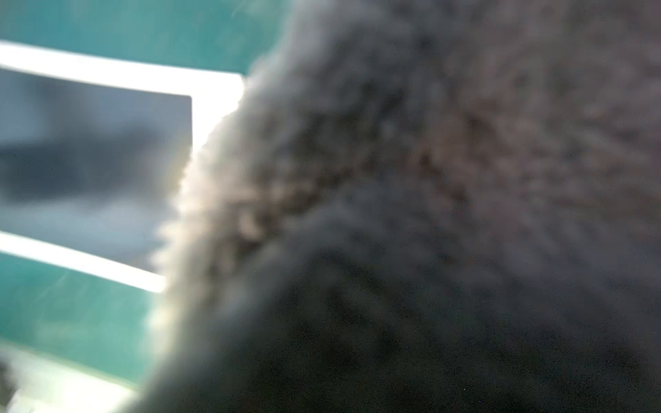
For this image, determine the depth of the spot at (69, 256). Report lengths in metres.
0.192 metres
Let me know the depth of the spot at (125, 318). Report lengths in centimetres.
20.2 centimetres
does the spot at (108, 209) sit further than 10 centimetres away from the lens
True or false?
True
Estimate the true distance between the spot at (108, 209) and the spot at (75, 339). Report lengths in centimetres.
15.0 centimetres
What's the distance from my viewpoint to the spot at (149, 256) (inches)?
7.0 inches
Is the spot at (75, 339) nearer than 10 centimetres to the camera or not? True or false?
False
